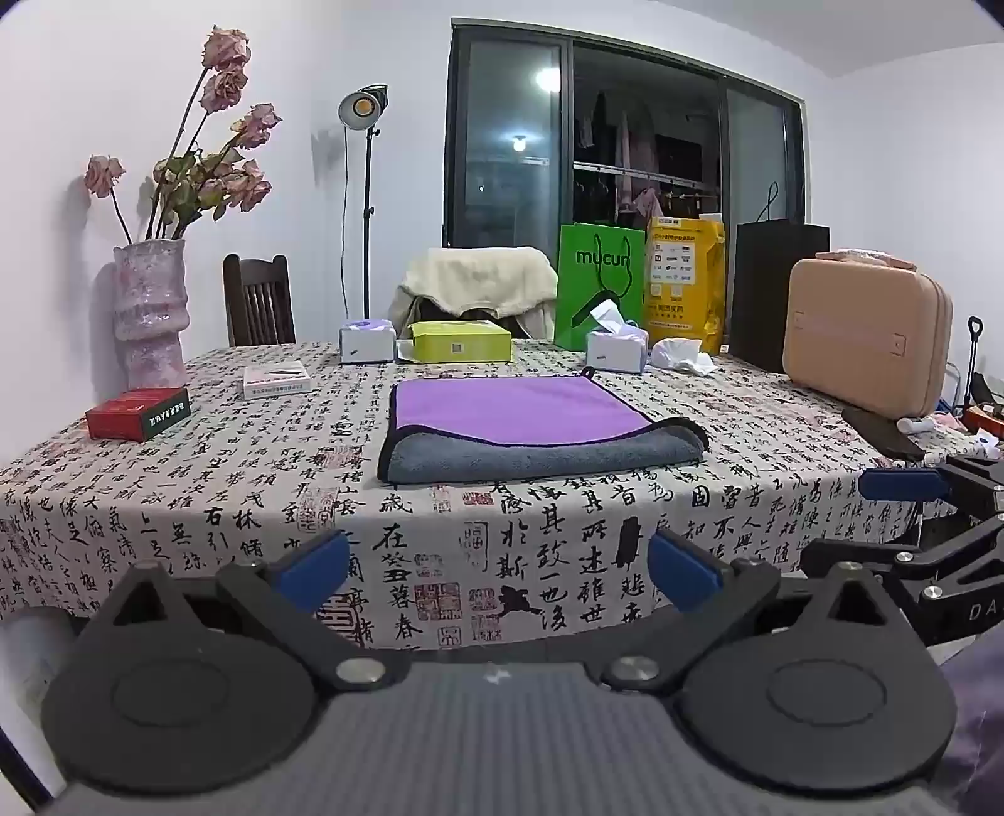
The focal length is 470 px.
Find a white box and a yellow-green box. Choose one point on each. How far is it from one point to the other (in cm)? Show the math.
White box: pixel (368, 341), depth: about 79.0 cm
Yellow-green box: pixel (440, 341), depth: about 80.6 cm
Difference across the image: about 12.7 cm
Depth difference = 80.6 - 79.0 = 1.6 cm
Distance = sqrt(difference across the image^2 + depth difference^2) = sqrt(12.7^2 + 1.6^2) = 12.8 cm
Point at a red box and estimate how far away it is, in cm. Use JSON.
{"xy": [137, 415], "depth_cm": 40.4}
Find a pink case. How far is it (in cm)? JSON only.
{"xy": [866, 335], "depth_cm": 55.9}
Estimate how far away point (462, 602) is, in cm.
34.5
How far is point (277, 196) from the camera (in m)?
1.357
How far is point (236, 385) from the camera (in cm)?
64.6
